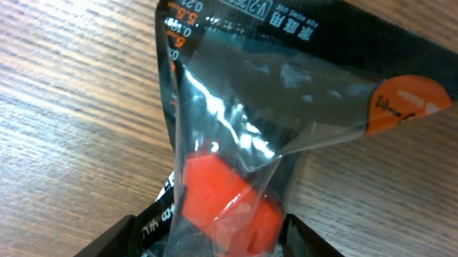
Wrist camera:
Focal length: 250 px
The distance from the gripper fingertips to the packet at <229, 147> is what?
The gap is 0.038 metres.
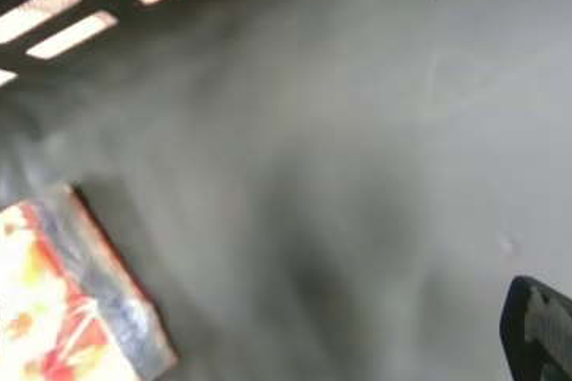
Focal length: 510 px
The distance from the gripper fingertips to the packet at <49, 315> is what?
The gap is 0.080 metres.
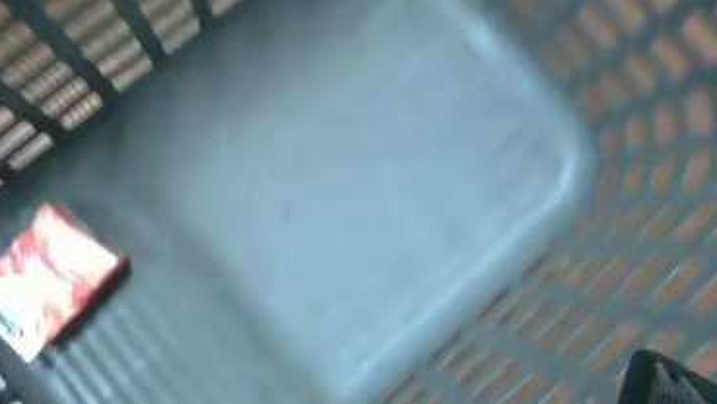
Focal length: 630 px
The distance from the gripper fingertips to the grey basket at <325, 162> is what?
The gap is 0.291 metres.
